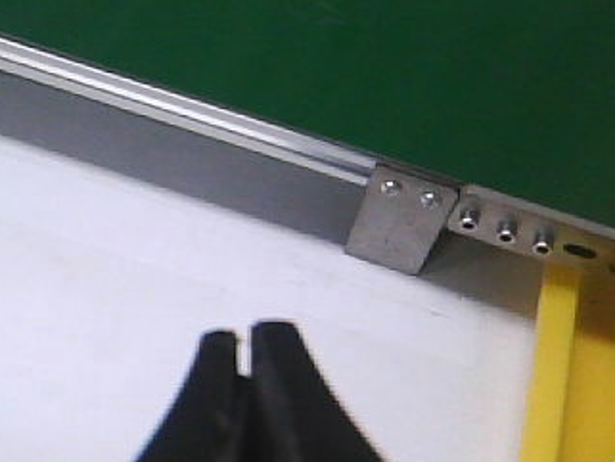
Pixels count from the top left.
the spot at pixel 182,60 camera depth - 36.5 centimetres.
the spot at pixel 119,334 camera depth - 38.0 centimetres.
the yellow tray seen at 592,376 camera depth - 40.2 centimetres.
